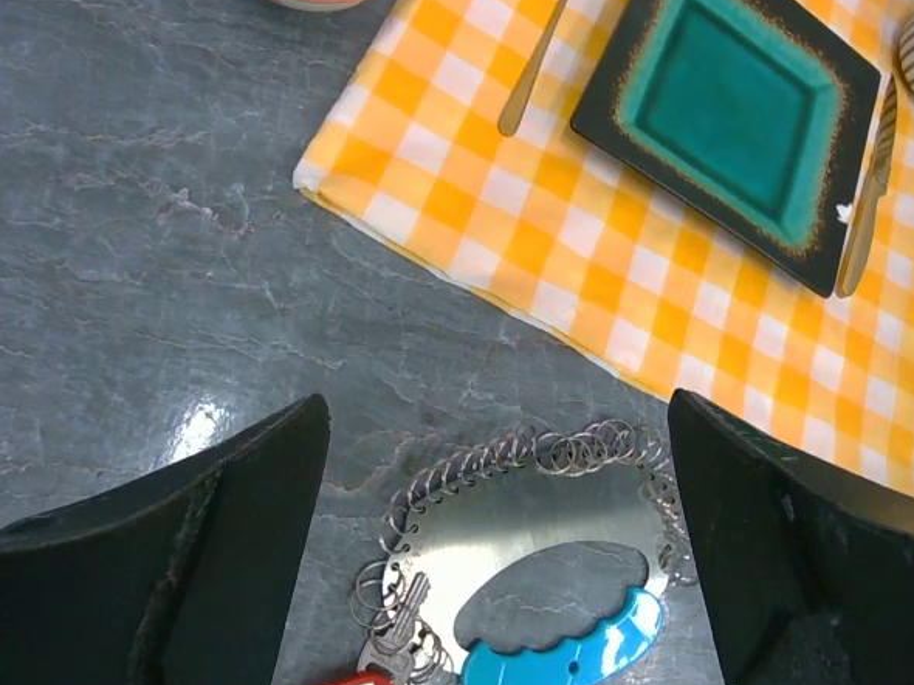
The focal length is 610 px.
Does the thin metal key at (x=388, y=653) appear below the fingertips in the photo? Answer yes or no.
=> yes
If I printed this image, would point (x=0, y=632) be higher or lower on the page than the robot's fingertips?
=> lower
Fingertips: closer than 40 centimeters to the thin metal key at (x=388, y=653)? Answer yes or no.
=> yes
